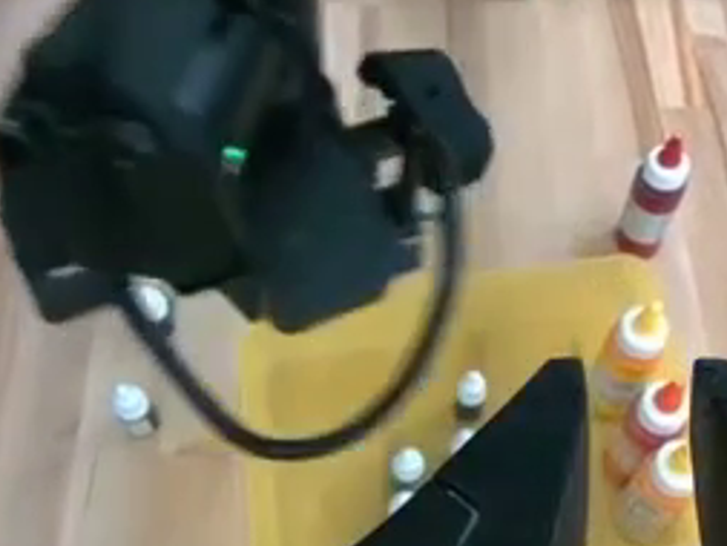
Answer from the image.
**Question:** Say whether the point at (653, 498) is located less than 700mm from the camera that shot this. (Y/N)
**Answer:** Y

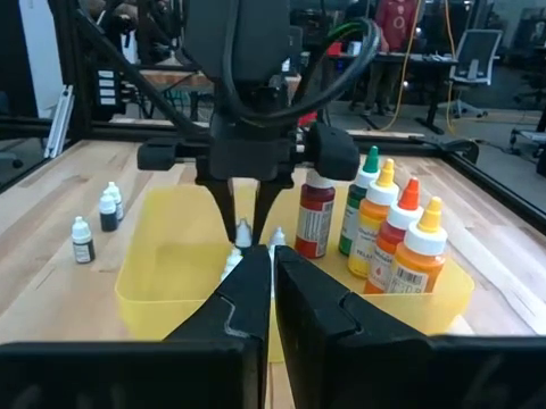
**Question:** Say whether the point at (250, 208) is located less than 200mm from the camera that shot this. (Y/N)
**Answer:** N

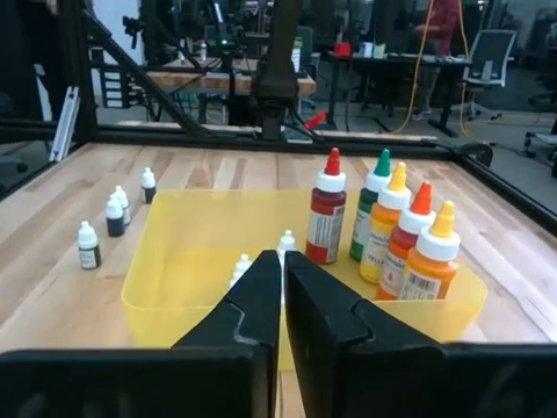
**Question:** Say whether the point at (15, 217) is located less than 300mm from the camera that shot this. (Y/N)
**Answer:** N

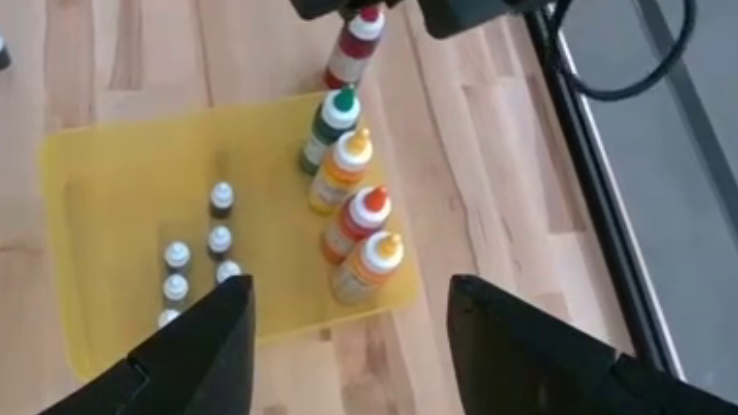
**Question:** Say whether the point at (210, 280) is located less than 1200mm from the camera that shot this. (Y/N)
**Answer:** Y

